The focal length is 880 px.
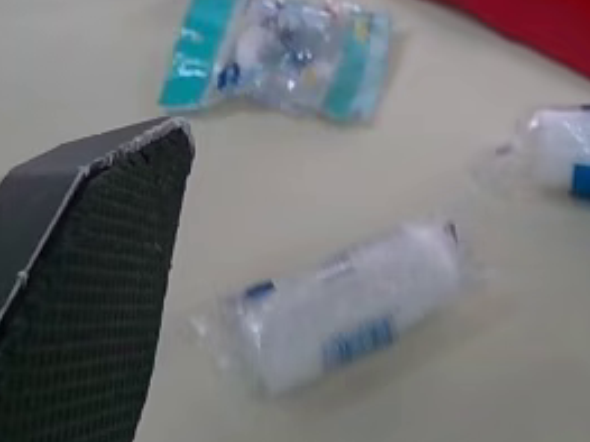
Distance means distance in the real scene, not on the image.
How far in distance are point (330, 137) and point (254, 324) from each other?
107mm

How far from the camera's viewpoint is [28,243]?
0.070m

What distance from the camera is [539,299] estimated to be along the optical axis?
0.906 ft

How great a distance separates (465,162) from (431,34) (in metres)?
0.092

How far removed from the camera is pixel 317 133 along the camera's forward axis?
1.141ft

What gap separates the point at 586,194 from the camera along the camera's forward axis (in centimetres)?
30.2

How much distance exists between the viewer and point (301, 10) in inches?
15.12

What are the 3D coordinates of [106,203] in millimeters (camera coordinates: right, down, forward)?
(-16, -2, 80)

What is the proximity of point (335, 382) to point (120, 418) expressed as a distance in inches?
7.18

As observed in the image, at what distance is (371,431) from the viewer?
0.815 feet

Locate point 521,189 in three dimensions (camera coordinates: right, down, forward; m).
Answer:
(0.082, -0.011, 0.314)

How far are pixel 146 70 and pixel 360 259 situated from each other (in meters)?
0.165

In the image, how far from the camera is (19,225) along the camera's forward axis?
7.3cm

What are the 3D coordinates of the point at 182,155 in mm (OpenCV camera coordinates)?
(-13, -8, 102)

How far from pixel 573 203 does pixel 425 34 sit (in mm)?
125

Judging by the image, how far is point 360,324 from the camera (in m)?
0.259

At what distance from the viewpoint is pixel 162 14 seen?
0.423 m
